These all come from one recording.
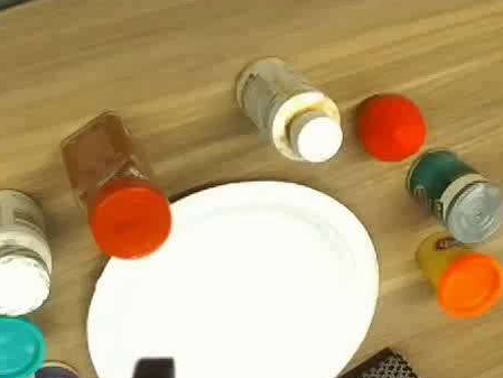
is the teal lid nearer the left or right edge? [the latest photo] left
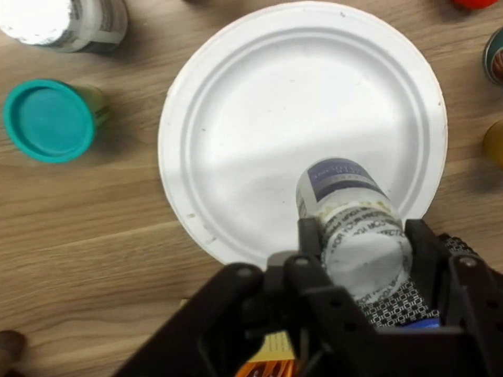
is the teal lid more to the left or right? left
